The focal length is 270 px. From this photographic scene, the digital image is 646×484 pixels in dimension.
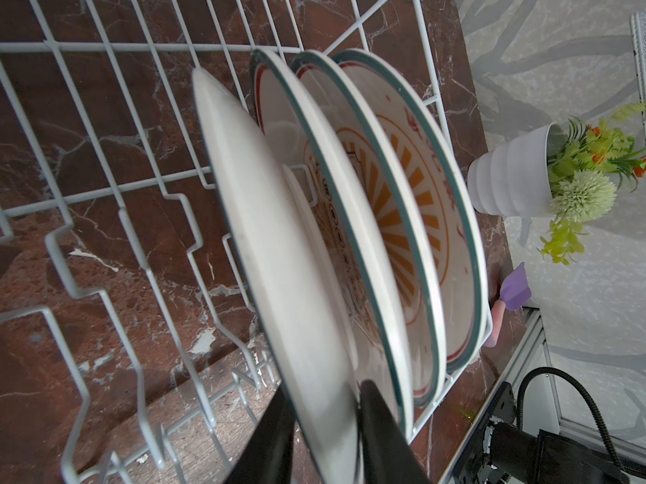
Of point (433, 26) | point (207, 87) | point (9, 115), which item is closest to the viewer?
point (207, 87)

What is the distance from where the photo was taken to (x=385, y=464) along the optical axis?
0.060 meters

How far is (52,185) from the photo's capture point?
171 millimetres

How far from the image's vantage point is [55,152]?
0.172m

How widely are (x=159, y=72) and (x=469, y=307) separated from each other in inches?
9.91

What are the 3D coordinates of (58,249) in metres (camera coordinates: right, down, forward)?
(-0.164, 0.004, 0.171)

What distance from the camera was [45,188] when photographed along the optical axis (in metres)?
0.169

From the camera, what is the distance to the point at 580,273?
537 mm

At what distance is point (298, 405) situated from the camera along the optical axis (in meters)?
0.068

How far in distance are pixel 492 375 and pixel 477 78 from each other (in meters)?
0.544

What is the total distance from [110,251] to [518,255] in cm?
72.5

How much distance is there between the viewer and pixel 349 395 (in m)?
0.077

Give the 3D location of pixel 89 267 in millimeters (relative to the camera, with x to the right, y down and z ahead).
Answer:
(-152, 16, 179)

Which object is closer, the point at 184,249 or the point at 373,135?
the point at 373,135

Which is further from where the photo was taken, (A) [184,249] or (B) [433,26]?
(B) [433,26]

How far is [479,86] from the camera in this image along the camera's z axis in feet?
1.823

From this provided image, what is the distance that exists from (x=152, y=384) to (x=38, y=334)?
0.235ft

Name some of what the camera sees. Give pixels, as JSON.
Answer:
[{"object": "end plate", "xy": [276, 251]}]
